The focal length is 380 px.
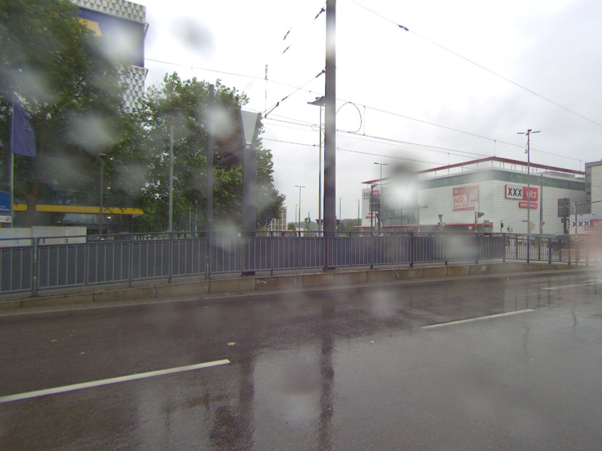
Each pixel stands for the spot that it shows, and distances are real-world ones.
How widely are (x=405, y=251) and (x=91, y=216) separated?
2006 inches

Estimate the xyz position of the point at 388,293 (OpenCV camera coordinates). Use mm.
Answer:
(2319, 1738, 9984)

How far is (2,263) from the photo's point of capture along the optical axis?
6.35 meters

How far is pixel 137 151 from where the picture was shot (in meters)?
32.3

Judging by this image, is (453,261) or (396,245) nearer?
(396,245)

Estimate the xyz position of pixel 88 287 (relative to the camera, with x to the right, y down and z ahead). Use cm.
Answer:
(-376, 106, 696)

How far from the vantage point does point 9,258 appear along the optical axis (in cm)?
639

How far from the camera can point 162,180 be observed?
115 feet

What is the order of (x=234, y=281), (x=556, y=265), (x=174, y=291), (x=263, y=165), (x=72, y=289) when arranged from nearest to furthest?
1. (x=72, y=289)
2. (x=174, y=291)
3. (x=234, y=281)
4. (x=556, y=265)
5. (x=263, y=165)

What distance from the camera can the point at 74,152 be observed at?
1211 inches

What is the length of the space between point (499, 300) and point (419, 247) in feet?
13.2

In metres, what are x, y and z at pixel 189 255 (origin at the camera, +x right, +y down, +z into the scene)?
(-2.21, 0.58, 7.67)

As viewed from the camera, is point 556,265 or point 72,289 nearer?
point 72,289

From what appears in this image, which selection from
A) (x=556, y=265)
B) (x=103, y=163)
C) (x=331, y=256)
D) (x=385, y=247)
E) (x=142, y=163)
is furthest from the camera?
(x=142, y=163)

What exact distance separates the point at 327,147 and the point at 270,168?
102 ft

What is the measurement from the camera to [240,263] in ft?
27.0

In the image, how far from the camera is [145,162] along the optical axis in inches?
1456

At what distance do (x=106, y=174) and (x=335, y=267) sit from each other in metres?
28.2

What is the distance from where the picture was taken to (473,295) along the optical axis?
11.8m

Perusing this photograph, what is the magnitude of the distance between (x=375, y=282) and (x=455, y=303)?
3.82 m

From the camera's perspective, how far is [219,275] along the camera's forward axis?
310 inches

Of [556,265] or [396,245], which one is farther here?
[556,265]

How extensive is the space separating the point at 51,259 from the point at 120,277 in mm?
1097
